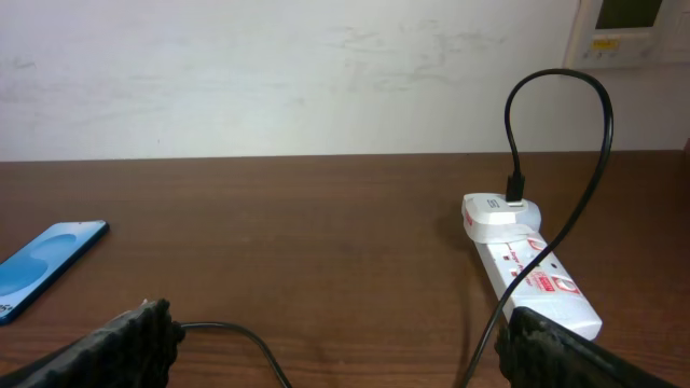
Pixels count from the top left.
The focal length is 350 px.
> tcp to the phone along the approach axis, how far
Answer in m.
0.230 m
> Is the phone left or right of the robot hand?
left
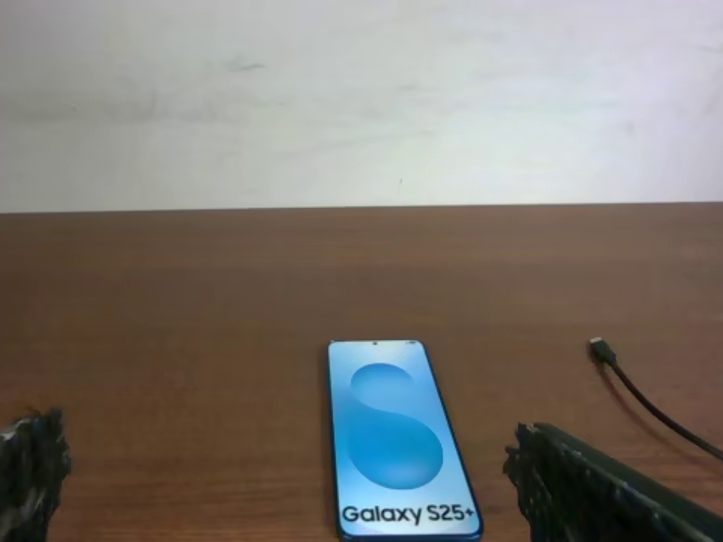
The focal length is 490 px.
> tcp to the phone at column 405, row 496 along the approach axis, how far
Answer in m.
0.116 m
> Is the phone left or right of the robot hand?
right
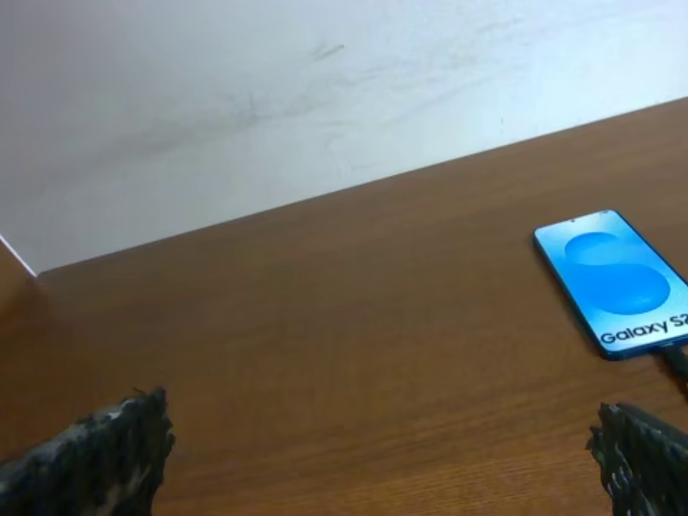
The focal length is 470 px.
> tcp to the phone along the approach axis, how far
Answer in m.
0.195 m
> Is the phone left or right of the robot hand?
right
